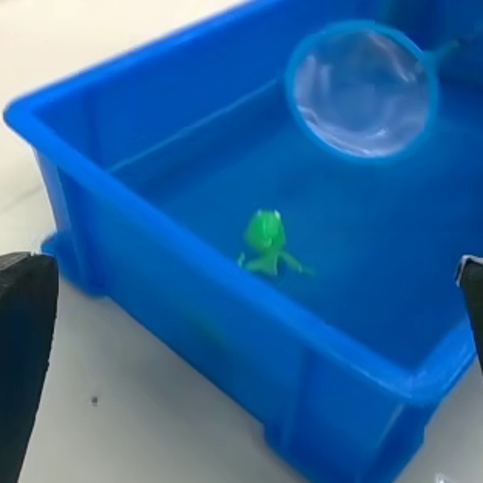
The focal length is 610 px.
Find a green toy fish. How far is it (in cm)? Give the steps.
Pixel: (266, 229)
Endpoints: (274, 210), (274, 275)
Size in pixels = 275 − 210 = 65 px
True size ≈ 2.8 cm
Distance = focal length × true size / size in pixels = 610 × 2.8 / 65 = 26.3 cm
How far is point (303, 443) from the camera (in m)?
0.212
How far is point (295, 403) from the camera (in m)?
0.198
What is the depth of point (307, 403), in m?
0.196
